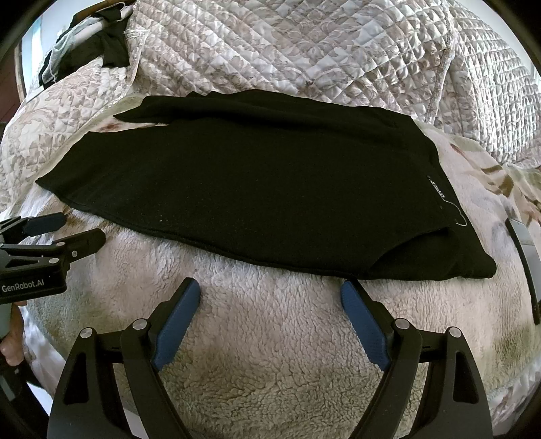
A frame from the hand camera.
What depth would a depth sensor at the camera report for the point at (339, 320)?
3.9 inches
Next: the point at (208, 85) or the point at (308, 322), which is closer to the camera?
the point at (308, 322)
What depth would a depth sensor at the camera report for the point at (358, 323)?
3.3 inches
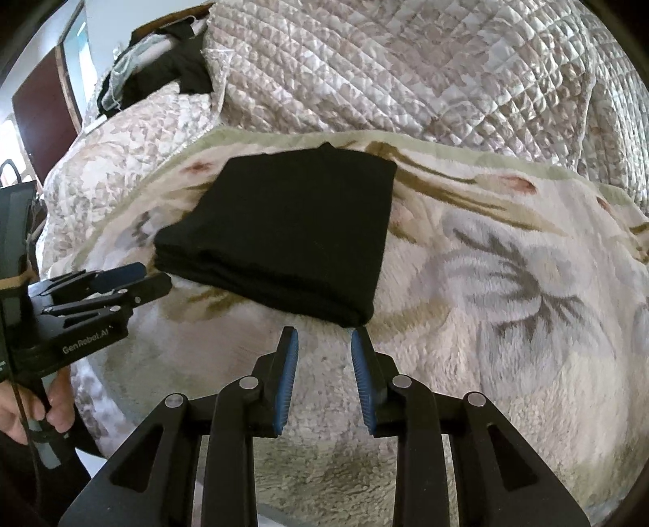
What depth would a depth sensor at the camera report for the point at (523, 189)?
9.1 inches
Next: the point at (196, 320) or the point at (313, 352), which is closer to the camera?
the point at (313, 352)
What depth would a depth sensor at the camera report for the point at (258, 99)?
17.1 inches
